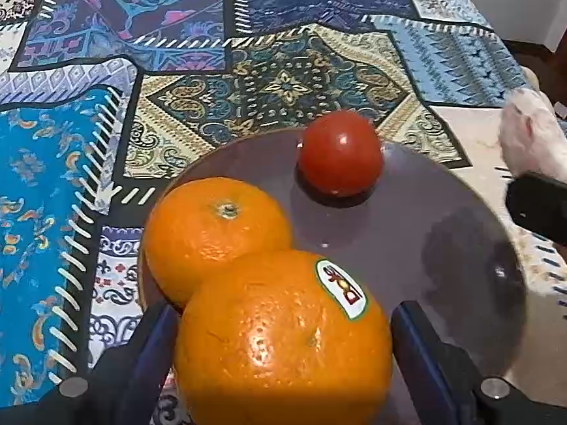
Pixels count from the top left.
Of the red fruit at x=341, y=156 and the small orange at x=283, y=344, which is a longer way from the camera? Tell me briefly.
Answer:
Probably the red fruit.
Looking at the red fruit at x=341, y=156, how wide is it? Answer in a sentence.
Answer:
I'd put it at 4.5 centimeters.
how far is the dark plate at x=424, y=238 from the red fruit at x=341, y=156 in real life
Tell me briefly.
Answer:
Straight line: 6.5 centimeters.
